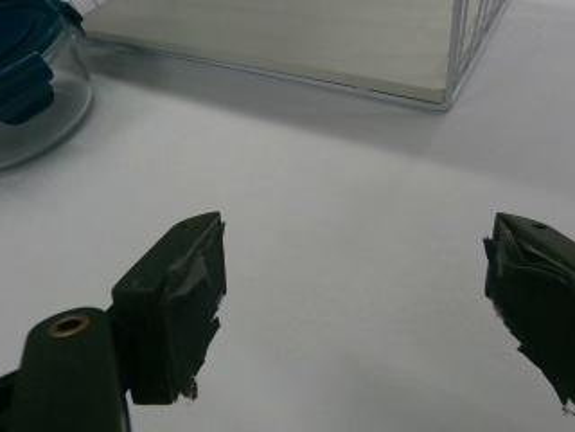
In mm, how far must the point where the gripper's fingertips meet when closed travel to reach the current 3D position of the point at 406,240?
89

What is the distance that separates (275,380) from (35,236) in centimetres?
18.1

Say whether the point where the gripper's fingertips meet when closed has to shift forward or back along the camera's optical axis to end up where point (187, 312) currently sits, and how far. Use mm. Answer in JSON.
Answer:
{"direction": "back", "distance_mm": 32}

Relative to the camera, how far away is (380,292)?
0.583 ft

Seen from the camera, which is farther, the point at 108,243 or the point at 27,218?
the point at 27,218

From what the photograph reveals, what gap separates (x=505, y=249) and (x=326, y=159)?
159 millimetres

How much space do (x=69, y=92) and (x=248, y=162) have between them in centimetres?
19.9

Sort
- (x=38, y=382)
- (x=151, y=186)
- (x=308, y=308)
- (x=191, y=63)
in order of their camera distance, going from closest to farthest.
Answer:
1. (x=38, y=382)
2. (x=308, y=308)
3. (x=151, y=186)
4. (x=191, y=63)

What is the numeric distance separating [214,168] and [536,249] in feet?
0.674

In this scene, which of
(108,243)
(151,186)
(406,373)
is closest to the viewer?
(406,373)

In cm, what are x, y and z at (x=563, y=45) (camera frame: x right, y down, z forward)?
(19.1, -11.8, 25.3)

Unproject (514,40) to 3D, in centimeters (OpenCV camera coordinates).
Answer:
(16.4, -12.7, 26.7)

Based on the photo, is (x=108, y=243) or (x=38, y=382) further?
(x=108, y=243)

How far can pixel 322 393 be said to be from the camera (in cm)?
15.8

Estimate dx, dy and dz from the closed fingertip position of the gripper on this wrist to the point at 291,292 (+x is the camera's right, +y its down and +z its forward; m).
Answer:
(-0.017, 0.030, 0.077)

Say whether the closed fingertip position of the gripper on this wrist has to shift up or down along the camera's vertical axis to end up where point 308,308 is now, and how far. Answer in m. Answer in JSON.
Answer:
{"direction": "down", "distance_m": 0.037}

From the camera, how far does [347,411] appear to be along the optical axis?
151 mm

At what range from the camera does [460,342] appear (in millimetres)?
156

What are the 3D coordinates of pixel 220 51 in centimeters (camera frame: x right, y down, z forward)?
(-5.3, -13.1, 31.6)

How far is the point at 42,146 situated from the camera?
0.304 m

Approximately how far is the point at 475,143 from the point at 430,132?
2.7 cm

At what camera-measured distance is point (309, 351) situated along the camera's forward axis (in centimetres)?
16.9

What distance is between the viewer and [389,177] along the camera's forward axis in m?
0.217

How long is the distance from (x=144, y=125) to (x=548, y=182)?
270 mm

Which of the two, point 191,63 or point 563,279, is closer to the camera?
point 563,279

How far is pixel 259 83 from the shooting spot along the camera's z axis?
0.300 meters

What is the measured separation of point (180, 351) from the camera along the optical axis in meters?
0.075
